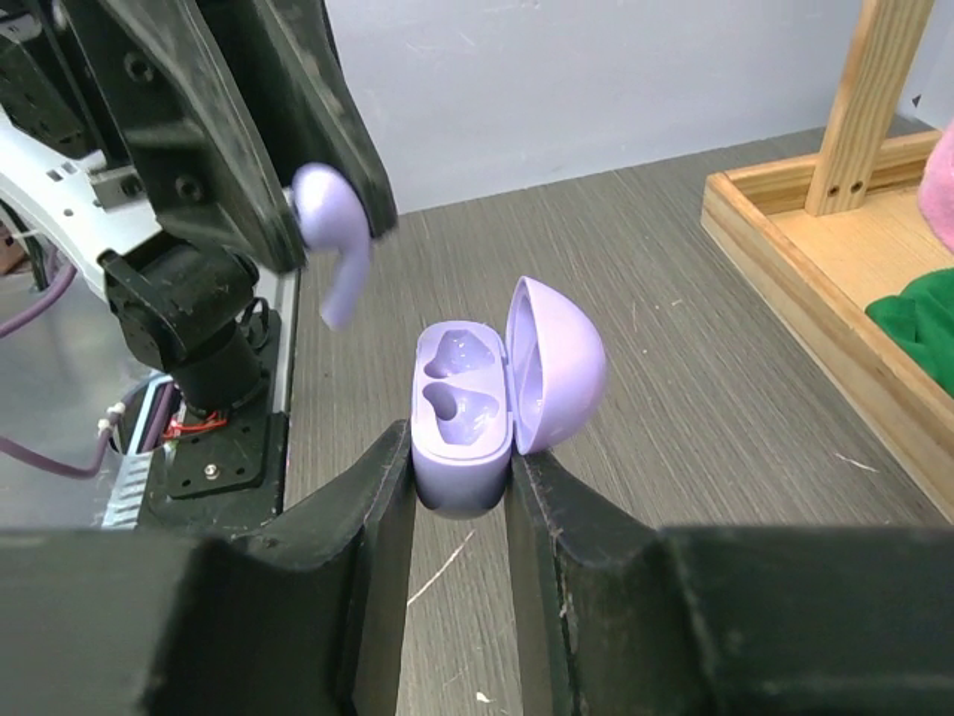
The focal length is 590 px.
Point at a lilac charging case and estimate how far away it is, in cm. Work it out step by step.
Location: (488, 399)
Endpoints: (413, 459), (578, 311)
Apparent size = √((578 - 413)² + (459 - 311)²) = 222 px
Real size ≈ 4.4 cm
Distance = focal length · real size / apparent size = 590 · 4.4 / 222 = 11.7 cm
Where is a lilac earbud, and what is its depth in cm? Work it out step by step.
Location: (333, 220)
Endpoints: (317, 165), (354, 306)
Apparent size = √((354 - 317)² + (306 - 165)²) = 146 px
Real size ≈ 2.9 cm
Distance = focal length · real size / apparent size = 590 · 2.9 / 146 = 11.7 cm
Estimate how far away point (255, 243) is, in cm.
12.1
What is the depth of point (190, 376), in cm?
42.6
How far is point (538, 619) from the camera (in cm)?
6.9
